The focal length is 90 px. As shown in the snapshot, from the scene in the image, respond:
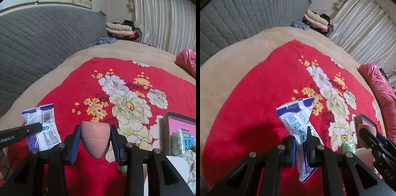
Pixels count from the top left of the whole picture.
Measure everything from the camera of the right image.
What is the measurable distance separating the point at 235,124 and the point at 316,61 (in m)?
0.47

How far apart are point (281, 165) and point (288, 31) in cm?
86.4

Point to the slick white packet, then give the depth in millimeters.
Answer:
(297, 120), 106 millimeters

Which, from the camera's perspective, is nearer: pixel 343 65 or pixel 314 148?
pixel 314 148

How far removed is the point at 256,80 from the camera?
0.23 m

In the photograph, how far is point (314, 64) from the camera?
44.6 centimetres

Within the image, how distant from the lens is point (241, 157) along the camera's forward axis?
0.12 metres

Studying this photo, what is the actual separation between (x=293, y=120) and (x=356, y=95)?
53.8 cm

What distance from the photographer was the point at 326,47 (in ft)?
2.74

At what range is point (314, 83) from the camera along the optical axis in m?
0.36

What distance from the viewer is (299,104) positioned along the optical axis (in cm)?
12.1

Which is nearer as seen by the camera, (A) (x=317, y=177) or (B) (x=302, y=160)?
(B) (x=302, y=160)

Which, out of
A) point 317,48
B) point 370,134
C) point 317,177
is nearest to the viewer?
point 370,134

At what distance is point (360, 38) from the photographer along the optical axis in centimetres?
178.3

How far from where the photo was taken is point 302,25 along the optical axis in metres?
1.00

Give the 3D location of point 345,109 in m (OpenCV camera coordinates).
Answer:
(0.210, 0.048, 0.369)

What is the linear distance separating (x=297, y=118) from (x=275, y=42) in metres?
0.48

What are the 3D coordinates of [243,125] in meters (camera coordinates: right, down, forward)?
(-0.111, 0.053, 0.158)
